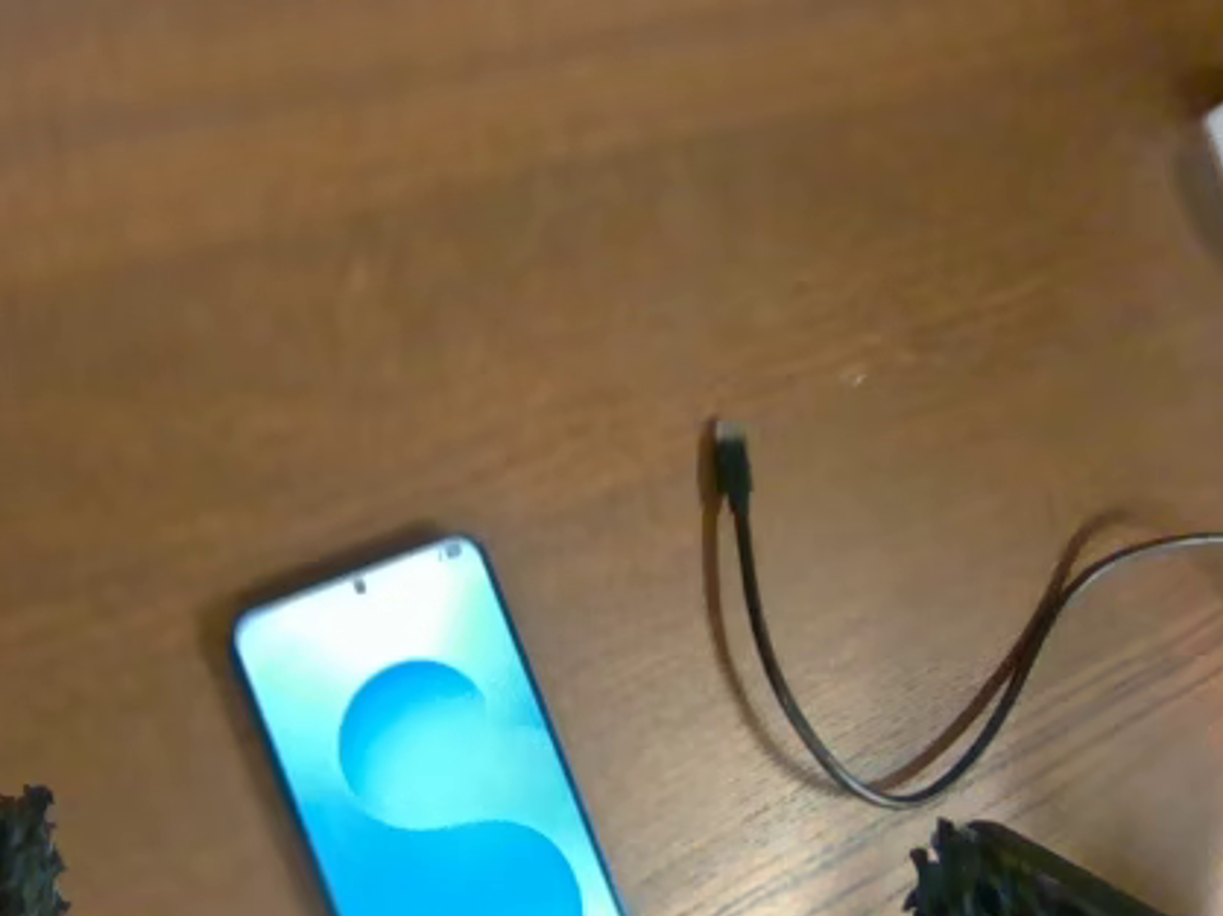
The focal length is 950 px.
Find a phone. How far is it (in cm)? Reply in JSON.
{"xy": [419, 756], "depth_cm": 25.6}
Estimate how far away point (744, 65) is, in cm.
35.0
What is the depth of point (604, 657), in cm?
29.1
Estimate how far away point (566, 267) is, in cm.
30.7
